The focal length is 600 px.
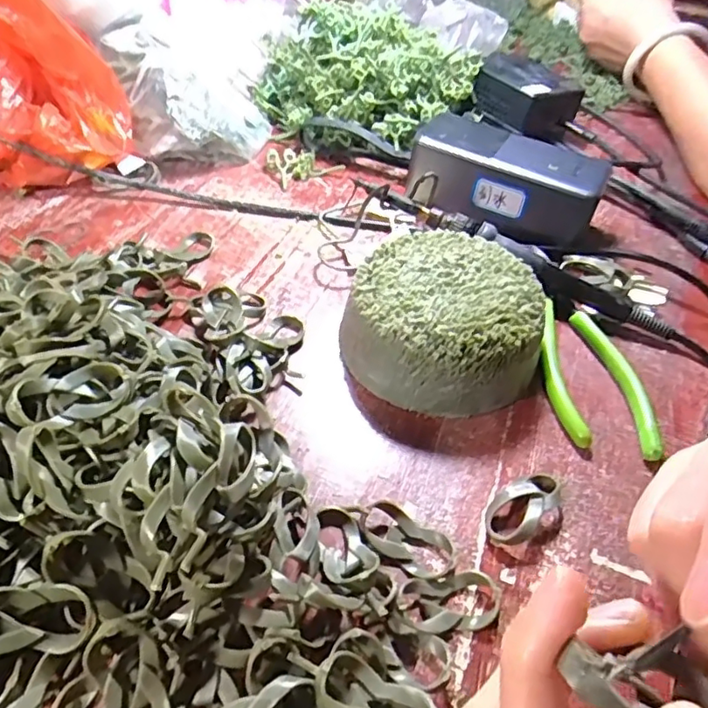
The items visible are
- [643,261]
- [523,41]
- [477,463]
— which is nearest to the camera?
[477,463]

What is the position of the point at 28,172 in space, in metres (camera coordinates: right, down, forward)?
(-0.221, -0.123, 0.410)

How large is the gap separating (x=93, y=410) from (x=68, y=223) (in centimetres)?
21.0

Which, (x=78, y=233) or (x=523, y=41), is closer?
(x=78, y=233)

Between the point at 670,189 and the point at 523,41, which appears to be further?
the point at 523,41

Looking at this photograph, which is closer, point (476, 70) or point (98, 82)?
point (98, 82)

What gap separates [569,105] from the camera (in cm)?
49.0

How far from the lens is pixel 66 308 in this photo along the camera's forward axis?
26.7 centimetres

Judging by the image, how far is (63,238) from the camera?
390 mm

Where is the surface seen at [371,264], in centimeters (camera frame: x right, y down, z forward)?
(0.9, -5.0, 33.5)

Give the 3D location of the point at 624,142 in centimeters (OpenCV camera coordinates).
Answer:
(24.0, -18.8, 53.5)

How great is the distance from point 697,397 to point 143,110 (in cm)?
41.2

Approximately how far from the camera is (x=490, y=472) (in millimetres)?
295

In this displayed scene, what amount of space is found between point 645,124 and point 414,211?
319 mm

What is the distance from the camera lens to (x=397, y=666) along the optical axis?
22.9 cm

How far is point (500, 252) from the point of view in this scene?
0.342m

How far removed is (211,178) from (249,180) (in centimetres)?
2.8

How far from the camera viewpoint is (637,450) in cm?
31.0

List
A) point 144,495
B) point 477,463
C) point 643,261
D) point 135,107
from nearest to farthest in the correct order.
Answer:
point 144,495 < point 477,463 < point 643,261 < point 135,107

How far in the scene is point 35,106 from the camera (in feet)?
1.353

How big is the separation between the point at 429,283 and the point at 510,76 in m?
0.256

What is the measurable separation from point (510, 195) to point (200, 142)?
22.4 centimetres

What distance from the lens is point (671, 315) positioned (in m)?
0.385
